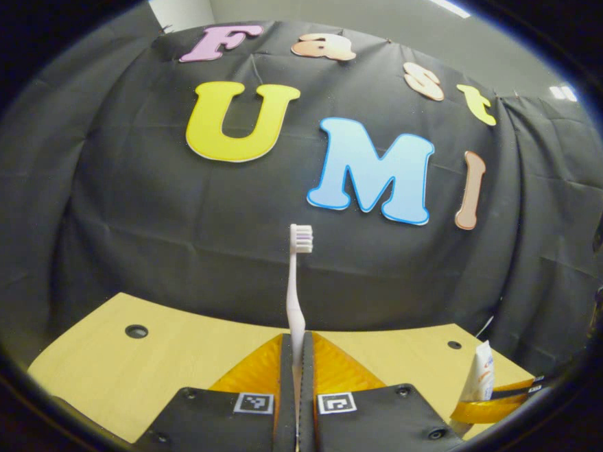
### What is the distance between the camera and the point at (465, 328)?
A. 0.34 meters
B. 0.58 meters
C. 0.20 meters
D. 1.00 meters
B

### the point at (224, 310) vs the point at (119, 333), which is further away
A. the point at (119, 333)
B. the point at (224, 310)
B

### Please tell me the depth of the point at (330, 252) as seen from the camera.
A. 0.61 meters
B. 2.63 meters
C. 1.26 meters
A

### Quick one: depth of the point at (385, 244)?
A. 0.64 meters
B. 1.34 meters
A

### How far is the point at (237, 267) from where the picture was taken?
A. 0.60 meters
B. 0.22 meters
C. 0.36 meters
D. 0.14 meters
A

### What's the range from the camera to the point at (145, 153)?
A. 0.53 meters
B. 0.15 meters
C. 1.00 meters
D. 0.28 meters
A

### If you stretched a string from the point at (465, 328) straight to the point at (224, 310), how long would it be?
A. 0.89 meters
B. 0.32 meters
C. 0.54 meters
A

